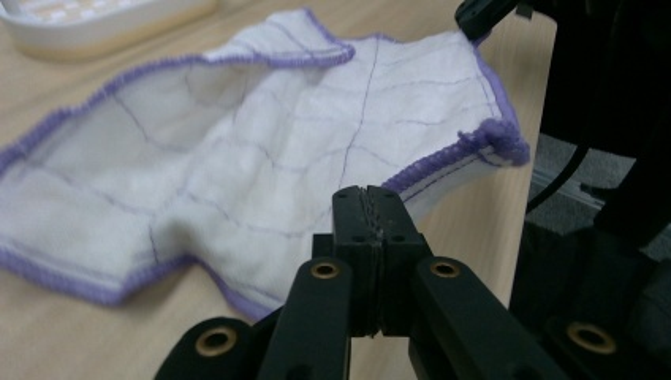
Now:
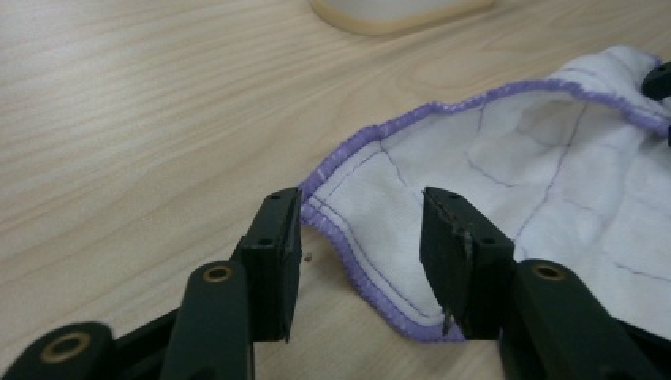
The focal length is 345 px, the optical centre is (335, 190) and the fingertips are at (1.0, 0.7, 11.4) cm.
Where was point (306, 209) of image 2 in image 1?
out of view
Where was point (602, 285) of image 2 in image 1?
[280, 192]
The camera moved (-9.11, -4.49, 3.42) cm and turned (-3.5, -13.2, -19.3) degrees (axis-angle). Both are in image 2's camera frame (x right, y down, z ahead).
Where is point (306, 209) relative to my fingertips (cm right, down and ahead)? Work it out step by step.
Same point in image 1: out of view, so can't triangulate
Depth ≈ 11.5 cm
Right of the camera = (x - centre x) × depth / focal length = (306 - 335) × 11.5 / 345 = -1.0 cm
Down from the camera = (y - centre y) × depth / focal length = (209 - 190) × 11.5 / 345 = 0.6 cm
From the fingertips = (right, down, depth) - fingertips = (-1.0, 0.6, 11.5) - (1.0, 0.7, 11.4) = (-2.0, -0.1, 0.1) cm
Would the fingertips close on that exact spot? yes
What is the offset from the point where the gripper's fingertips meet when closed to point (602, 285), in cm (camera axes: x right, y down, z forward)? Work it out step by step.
Same point in image 1: (280, 192)
Lens distortion: small
Without the rotation = (280, 192) rotated by (3.5, 13.2, 19.3) degrees = (364, 166)
Shift in x = 364 - 602 = -238 px
Pixels from centre = 364 - 335 = 29 px
Depth = (focal length × move right - pixels from centre × move ahead) / shift = (345 × (-9.11) - 29 × 3.42) / (-238) = (-3142.95 - 99.18) / (-238) = -3242.13 / (-238) = 13.6 cm
Right of the camera = (x - centre x) × depth / focal length = (602 - 335) × 13.6 / 345 = 10.5 cm
Down from the camera = (y - centre y) × depth / focal length = (285 - 190) × 13.6 / 345 = 3.7 cm
From the fingertips = (right, down, depth) - fingertips = (10.5, 3.7, 13.6) - (1.0, 0.7, 11.4) = (9.5, 3.0, 2.2) cm
Would the fingertips close on that exact spot? no
